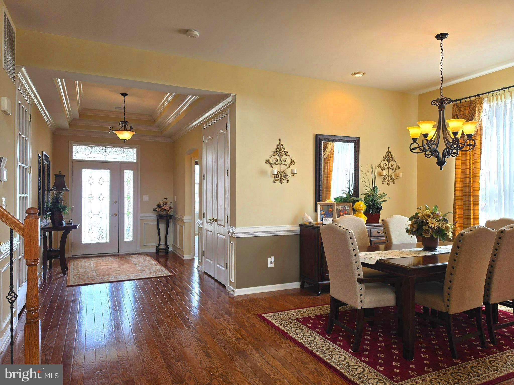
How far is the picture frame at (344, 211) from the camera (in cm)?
515.1
